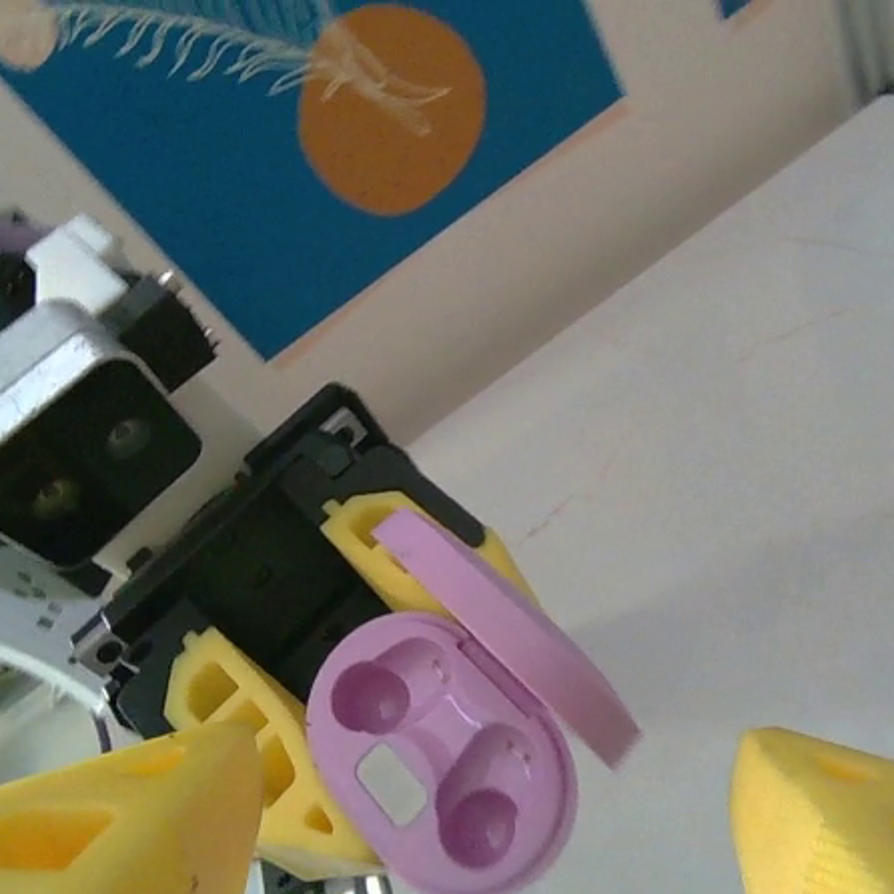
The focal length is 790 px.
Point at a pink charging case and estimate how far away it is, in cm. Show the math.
Pixel: (433, 732)
Edge pixels: (344, 638), (569, 826)
Apparent size = sqrt((569 - 344)^2 + (826 - 638)^2) = 293 px
True size ≈ 5.6 cm
Distance = focal length * true size / apparent size = 790 * 5.6 / 293 = 15.1 cm
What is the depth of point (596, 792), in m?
0.449
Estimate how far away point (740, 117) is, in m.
0.761
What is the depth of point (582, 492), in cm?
60.6
